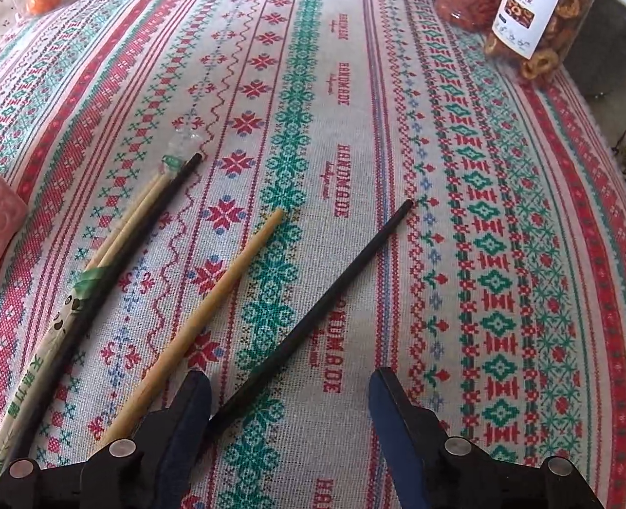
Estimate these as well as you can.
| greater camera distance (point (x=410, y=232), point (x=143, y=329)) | point (x=410, y=232) |
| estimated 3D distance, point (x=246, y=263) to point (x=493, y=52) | 240 millimeters |
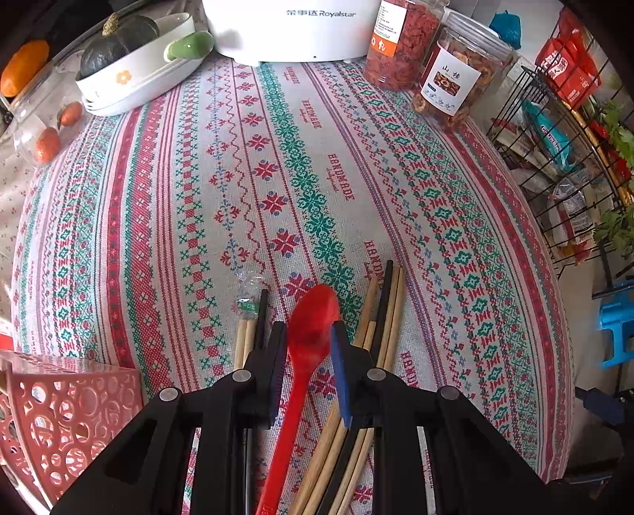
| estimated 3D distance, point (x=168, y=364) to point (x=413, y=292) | 160 millimeters |
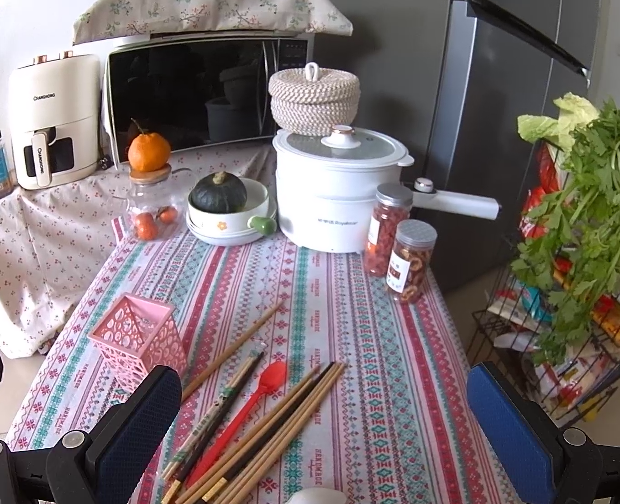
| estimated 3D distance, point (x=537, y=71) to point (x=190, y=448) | 1152 millimeters |
